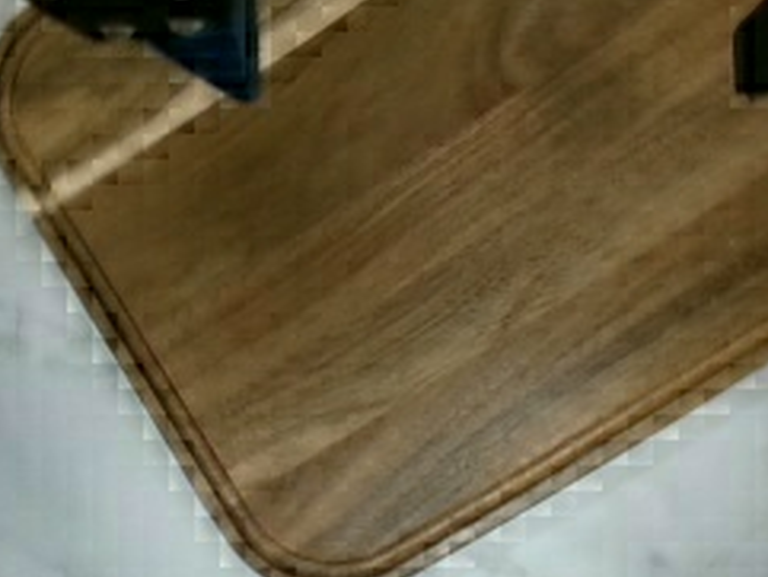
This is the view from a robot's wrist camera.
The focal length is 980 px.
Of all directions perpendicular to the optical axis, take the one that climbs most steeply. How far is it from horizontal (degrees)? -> 10°
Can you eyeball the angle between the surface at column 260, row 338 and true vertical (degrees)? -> 89°
